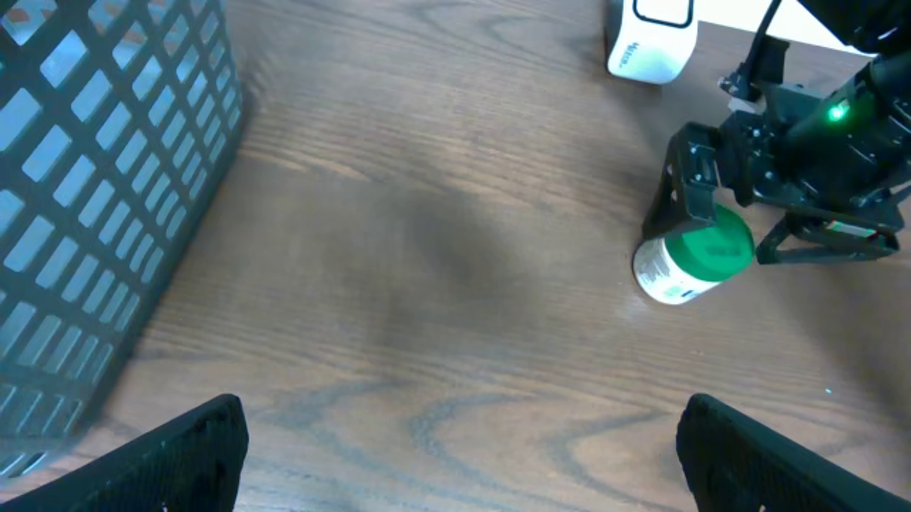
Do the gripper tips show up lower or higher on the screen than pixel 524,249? The gripper tips are lower in the camera image.
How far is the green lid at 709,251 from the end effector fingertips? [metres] The green lid at 709,251 lies roughly 0.324 m from the fingertips.
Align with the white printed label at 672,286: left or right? Measured against the claw, the white printed label at 672,286 lies right.
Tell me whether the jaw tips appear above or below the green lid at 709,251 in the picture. In the picture, the jaw tips are below the green lid at 709,251.
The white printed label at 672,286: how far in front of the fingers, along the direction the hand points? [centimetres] Looking down the gripper's axis, the fingertips are behind the white printed label at 672,286 by 27.4 cm.
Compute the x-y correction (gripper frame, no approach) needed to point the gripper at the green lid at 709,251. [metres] The sideways and vertical offset from the gripper's axis to the green lid at 709,251 is 0.192 m right and 0.080 m down.
